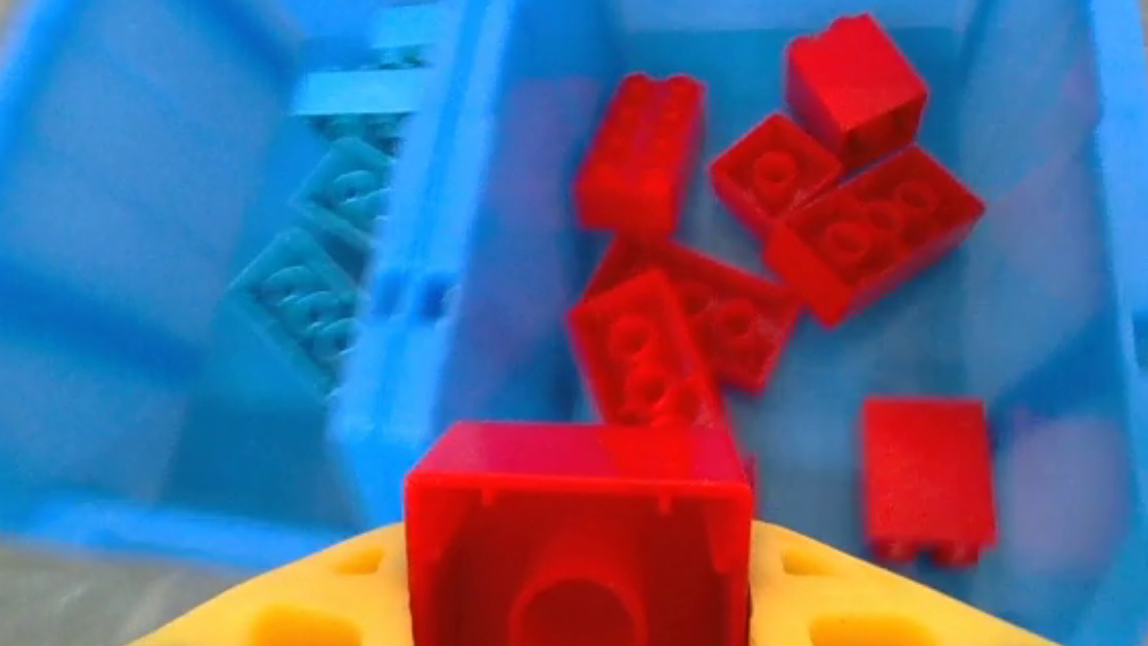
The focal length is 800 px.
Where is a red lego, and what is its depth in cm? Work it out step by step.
Pixel: (581, 591)
Edge pixels: (411, 593), (747, 593)
Size in pixels = 747 - 411 = 336 px
Physical size: about 3.0 cm
Depth = focal length * physical size / size in pixels = 800 * 3.0 / 336 = 7.1 cm
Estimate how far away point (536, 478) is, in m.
0.070
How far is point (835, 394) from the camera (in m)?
0.258
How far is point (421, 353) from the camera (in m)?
0.172
